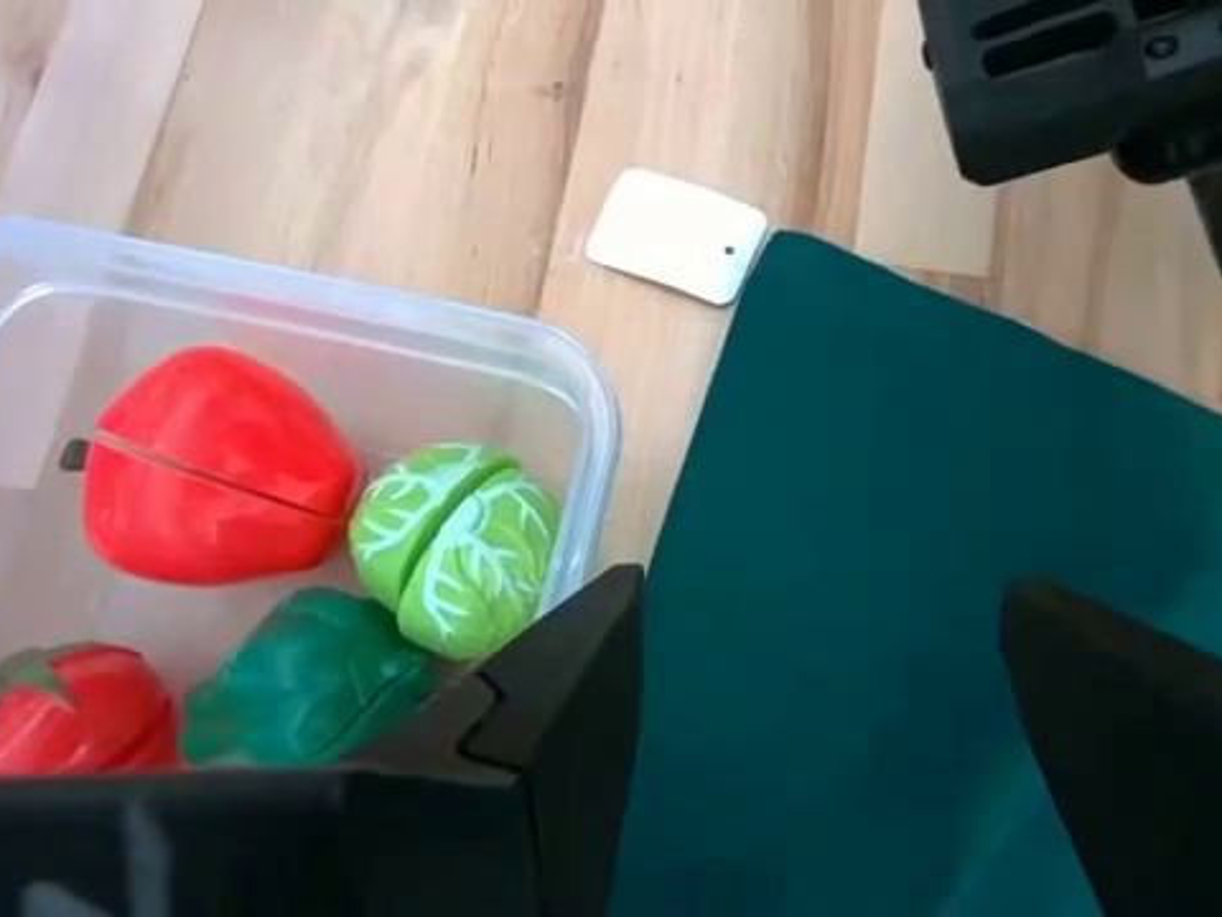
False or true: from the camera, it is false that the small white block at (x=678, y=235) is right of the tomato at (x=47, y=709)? False.
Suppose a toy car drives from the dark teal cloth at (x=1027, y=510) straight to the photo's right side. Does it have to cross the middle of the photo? No.
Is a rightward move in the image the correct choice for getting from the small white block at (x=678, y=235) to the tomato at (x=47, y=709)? No.
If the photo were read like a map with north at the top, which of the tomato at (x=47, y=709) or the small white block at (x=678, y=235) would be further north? The small white block.
